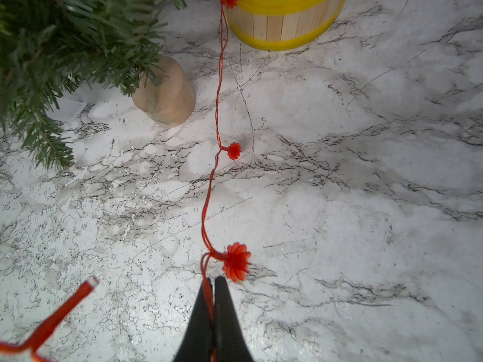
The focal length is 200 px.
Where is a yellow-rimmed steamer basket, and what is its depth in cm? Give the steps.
Position in the image: (270, 24)
Edges: (229, 25), (330, 25)
Size in the image = 330 - 229 = 101 px
Actual size ≈ 12.9 cm
Distance from the camera = focal length · actual size / size in the image = 200 · 12.9 / 101 = 25.5 cm
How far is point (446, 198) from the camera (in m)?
0.21
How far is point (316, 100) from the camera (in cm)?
25.6
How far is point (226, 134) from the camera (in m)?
0.28
